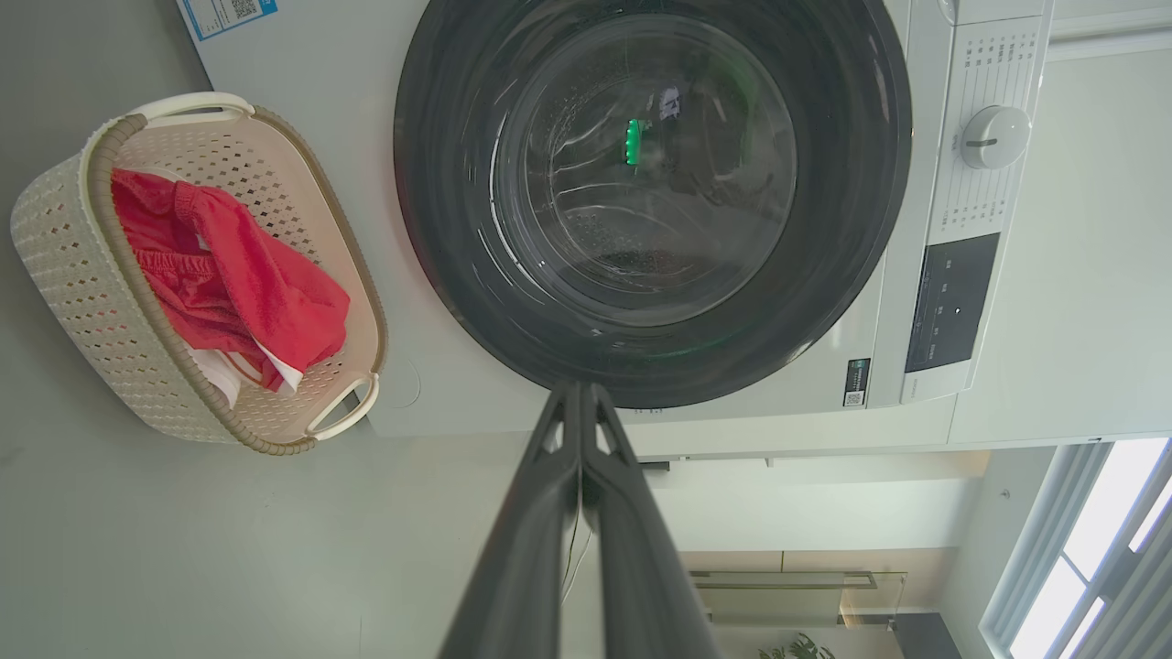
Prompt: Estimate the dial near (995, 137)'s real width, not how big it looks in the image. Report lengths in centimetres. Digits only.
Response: 5.6

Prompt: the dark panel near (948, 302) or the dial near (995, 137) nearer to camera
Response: dial

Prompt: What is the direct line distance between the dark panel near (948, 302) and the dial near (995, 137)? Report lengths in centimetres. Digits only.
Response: 16.3

